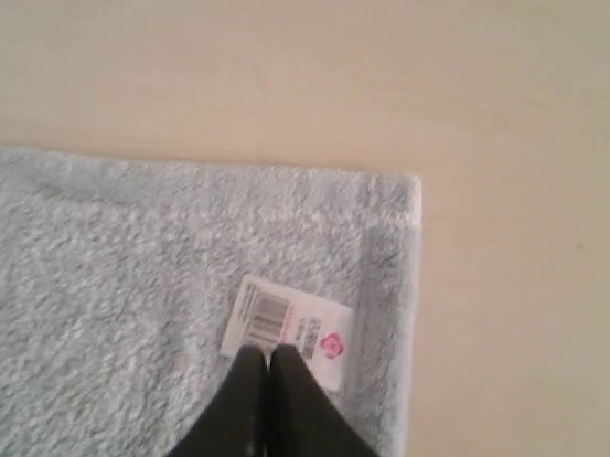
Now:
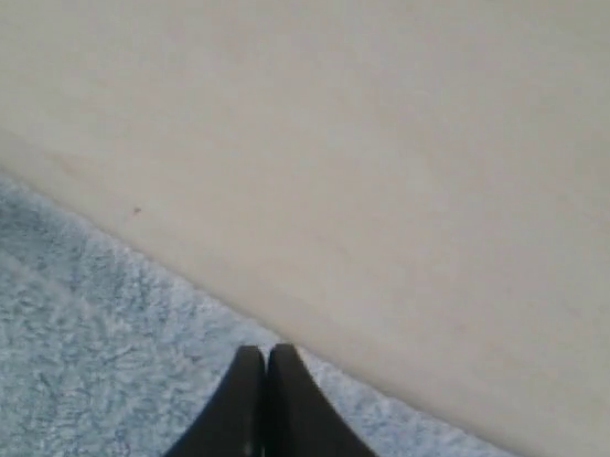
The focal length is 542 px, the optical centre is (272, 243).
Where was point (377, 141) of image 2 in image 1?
[177, 75]
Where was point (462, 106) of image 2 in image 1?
[231, 36]
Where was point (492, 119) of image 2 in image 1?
[255, 39]
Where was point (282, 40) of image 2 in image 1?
[92, 27]
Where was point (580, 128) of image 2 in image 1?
[320, 28]
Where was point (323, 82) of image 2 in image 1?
[128, 46]
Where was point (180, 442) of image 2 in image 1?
on the gripper
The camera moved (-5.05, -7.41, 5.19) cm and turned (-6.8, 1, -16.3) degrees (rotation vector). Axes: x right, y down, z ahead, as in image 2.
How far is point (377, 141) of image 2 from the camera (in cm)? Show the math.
Same point in image 1: (177, 75)
Lens distortion: small
Without the rotation = (177, 75) rotated by (6.8, -1, 16.3) degrees = (226, -21)
Disparity in y = -21 - 141 = -162 px
Pixels from centre = -21 - 243 = -264 px
Depth = (focal length × move down - pixels from centre × move ahead) / disparity = (542 × (-7.41) - (-264) × 5.19) / (-162) = (-4016.22 - (-1370.16)) / (-162) = -2646.06 / (-162) = 16.3 cm
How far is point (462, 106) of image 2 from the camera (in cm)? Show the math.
Same point in image 1: (231, 36)
Lens distortion: small
Without the rotation = (231, 36) rotated by (6.8, -1, 16.3) degrees = (292, -46)
Disparity in x = 292 - 462 = -170 px
Pixels from centre = 292 - 272 = 20 px
Depth = (focal length × move right - pixels from centre × move ahead) / disparity = (542 × (-5.05) - 20 × 5.19) / (-170) = (-2737.1 - 103.8) / (-170) = -2840.9 / (-170) = 16.7 cm
